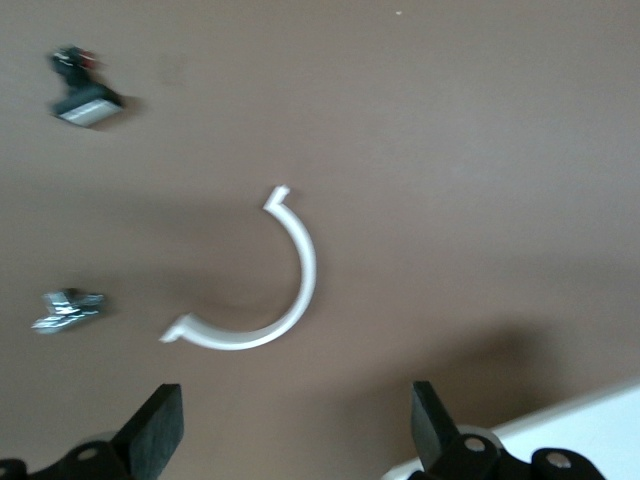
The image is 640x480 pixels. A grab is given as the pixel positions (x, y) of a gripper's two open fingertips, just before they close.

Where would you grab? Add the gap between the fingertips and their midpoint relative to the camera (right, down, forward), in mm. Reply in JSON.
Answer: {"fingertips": [[52, 282], [80, 330]], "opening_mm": 57, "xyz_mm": [-263, 64, 394]}

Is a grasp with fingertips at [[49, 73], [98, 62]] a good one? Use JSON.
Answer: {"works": true}

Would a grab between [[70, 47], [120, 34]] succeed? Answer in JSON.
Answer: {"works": false, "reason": "finger_hits_object"}

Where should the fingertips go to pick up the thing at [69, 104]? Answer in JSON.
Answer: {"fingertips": [[48, 111], [132, 85]]}

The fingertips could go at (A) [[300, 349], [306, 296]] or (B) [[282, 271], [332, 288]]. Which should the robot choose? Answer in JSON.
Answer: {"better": "B", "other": "finger_hits_object"}

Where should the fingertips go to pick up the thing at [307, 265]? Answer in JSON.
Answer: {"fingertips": [[278, 304], [304, 323]]}

